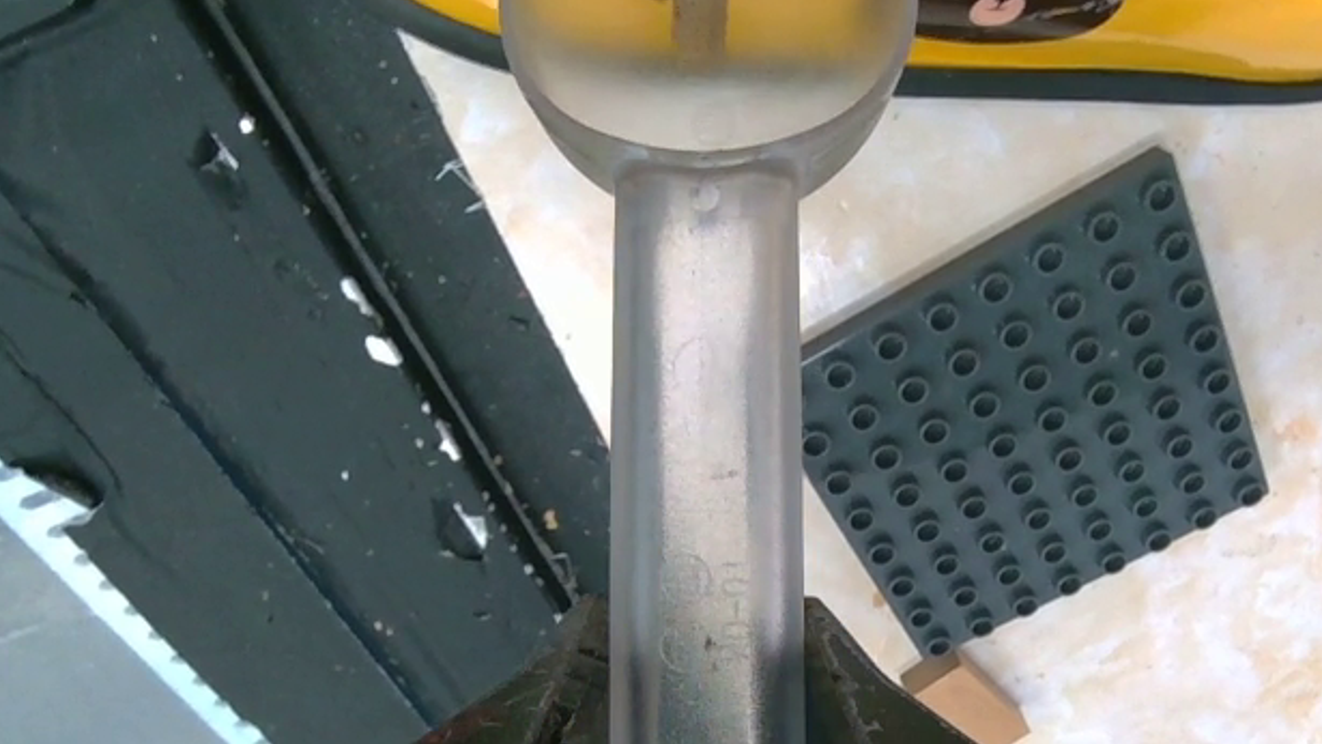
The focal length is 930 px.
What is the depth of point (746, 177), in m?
0.120
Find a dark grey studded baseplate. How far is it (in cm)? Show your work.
Pixel: (1030, 441)
Edges: (832, 511), (1217, 319)
Apparent size = sqrt((1217 - 832)**2 + (511 - 319)**2) = 430 px
True size ~ 12.5 cm
Depth = focal length * true size / apparent size = 930 * 12.5 / 430 = 27.0 cm
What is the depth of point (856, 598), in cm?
32.4
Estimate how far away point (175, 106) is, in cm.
21.7
